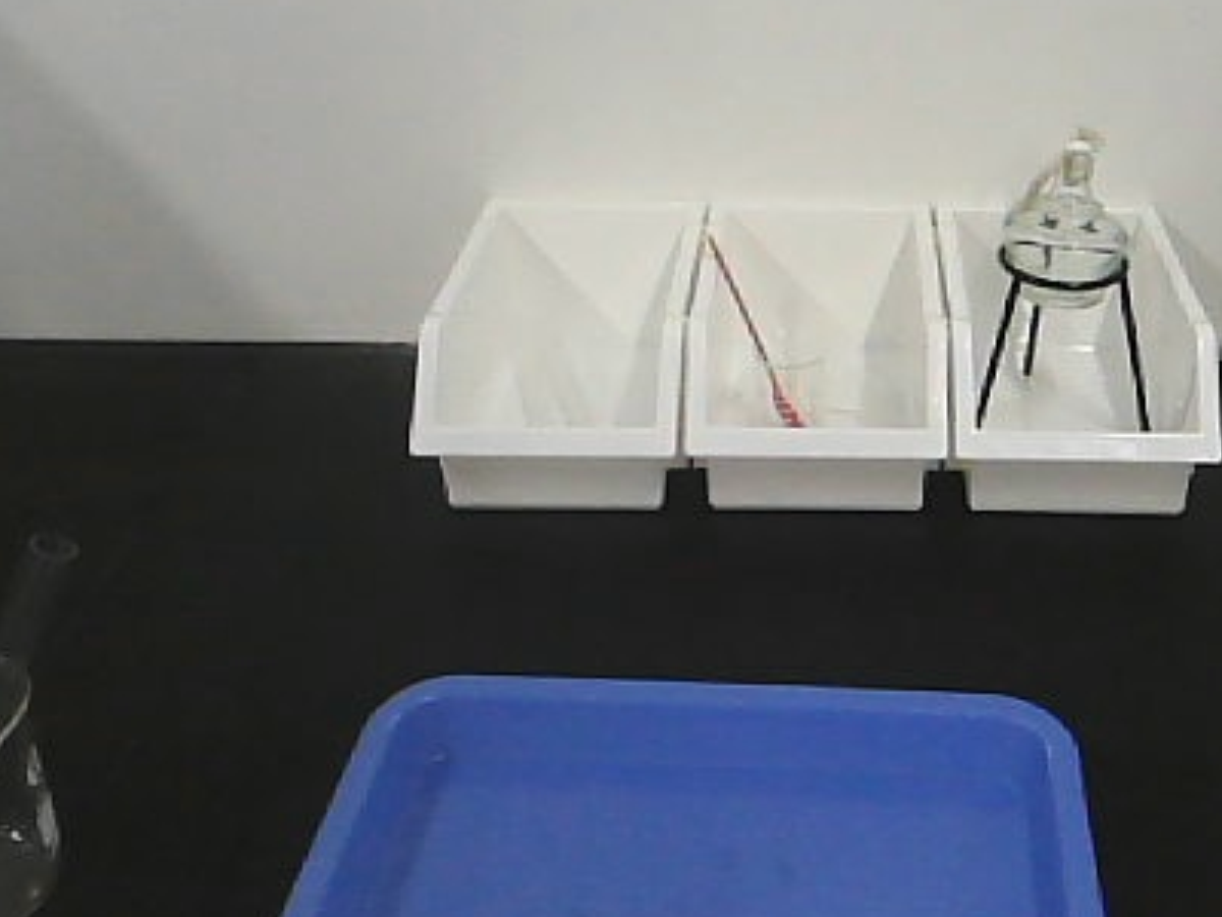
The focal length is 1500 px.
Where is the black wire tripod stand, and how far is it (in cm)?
(1144, 408), 99.4 cm
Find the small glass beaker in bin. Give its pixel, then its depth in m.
(792, 371), 1.043 m
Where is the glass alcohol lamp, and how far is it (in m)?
(1067, 258), 0.940 m
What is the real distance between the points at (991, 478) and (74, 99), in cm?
67.9
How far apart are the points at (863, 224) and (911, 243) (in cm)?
3.6
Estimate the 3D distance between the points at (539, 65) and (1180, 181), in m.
0.446
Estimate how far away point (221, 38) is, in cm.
101.9
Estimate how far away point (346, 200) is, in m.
1.057
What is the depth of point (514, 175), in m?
1.048
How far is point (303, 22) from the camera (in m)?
1.010
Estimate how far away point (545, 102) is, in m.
1.026
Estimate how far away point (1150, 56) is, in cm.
100.4
